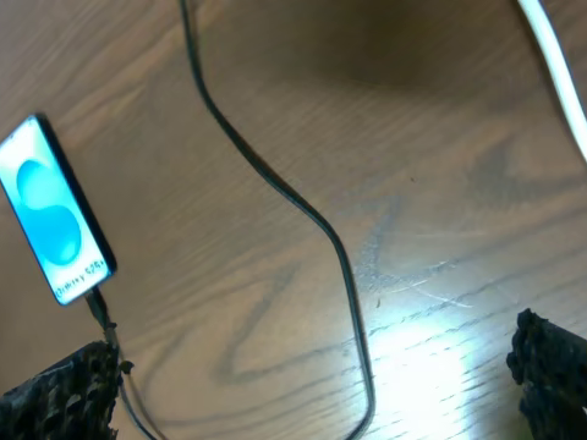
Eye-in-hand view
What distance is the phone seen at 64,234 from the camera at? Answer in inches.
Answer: 13.4 in
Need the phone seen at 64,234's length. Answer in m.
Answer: 0.157 m
